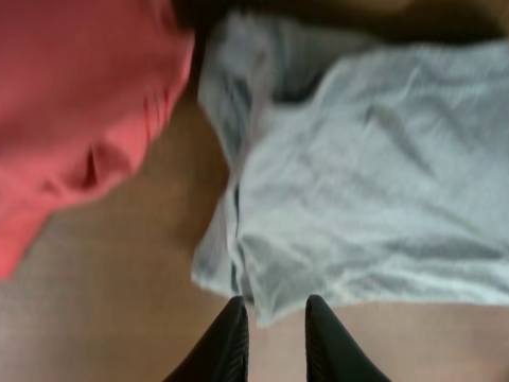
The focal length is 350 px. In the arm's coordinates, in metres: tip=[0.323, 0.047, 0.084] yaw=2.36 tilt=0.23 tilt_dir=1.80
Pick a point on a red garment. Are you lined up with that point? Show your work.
Red garment: at (65, 69)
Where the gripper would land: (243, 168)
Gap right in the picture ~ -0.048 m
Gap up in the picture ~ 0.058 m
Picture right, in the arm's axes = (cos(yaw), sin(yaw)) = (cos(2.36), sin(2.36)) = (-0.710, 0.704)
Picture up, in the arm's axes = (-sin(yaw), cos(yaw)) = (-0.704, -0.710)
Move = gap right * picture right + gap up * picture up = -0.048 * (-0.710, 0.704) + 0.058 * (-0.704, -0.710) = (-0.007, -0.075) m
Goal = tip + move = (0.323, 0.047) + (-0.007, -0.075) = (0.316, -0.028) m
Distance to move = sqrt((-0.007)**2 + (-0.075)**2) = 0.075 m
Lined up (within 0.02 m)? 0.075 >= 0.02, so no
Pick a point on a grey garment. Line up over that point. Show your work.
Grey garment: at (417, 187)
Where the gripper would land: (243, 168)
Gap right in the picture ~ 0.099 m
Gap up in the picture ~ -0.024 m
Picture right, in the arm's axes = (cos(yaw), sin(yaw)) = (cos(2.36), sin(2.36)) = (-0.710, 0.704)
Picture up, in the arm's axes = (-sin(yaw), cos(yaw)) = (-0.704, -0.710)
Move = gap right * picture right + gap up * picture up = 0.099 * (-0.710, 0.704) + (-0.024) * (-0.704, -0.710) = (-0.053, 0.087) m
Goal = tip + move = (0.323, 0.047) + (-0.053, 0.087) = (0.270, 0.134) m
Distance to move = sqrt((-0.053)**2 + 0.087**2) = 0.102 m
Lined up to begin with (within 0.02 m)? 0.102 >= 0.02, so no
